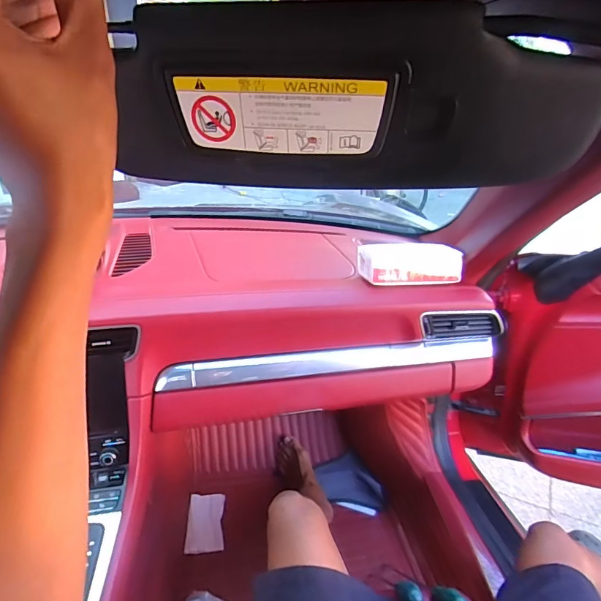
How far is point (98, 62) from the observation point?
20.5 centimetres

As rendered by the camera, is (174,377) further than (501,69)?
Yes

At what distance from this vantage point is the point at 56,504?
0.197 metres

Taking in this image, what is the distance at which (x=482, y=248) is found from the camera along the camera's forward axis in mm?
602

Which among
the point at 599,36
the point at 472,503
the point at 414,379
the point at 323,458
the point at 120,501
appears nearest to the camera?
the point at 599,36

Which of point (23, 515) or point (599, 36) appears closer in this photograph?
point (23, 515)

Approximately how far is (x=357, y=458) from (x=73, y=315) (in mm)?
1046

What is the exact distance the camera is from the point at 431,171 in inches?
12.07

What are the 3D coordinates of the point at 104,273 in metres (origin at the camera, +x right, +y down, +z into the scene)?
(-0.328, -0.046, 0.734)

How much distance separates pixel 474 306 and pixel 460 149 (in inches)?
16.27

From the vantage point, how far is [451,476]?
0.951 meters

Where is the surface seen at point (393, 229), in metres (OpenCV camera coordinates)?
(0.194, -0.147, 0.910)

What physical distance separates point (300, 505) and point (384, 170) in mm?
484

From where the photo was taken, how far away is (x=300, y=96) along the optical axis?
288 millimetres

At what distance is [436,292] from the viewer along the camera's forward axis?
0.685 meters

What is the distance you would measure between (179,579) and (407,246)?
0.788m

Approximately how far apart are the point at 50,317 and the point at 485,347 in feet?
2.173

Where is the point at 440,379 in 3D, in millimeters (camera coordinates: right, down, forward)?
(232, 130, 725)

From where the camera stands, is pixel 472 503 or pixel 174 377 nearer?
pixel 174 377

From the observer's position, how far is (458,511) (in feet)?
2.845

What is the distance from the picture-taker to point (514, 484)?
1.383 m

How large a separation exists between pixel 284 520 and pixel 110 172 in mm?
525

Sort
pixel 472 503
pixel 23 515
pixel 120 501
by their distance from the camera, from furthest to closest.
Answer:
pixel 472 503, pixel 120 501, pixel 23 515
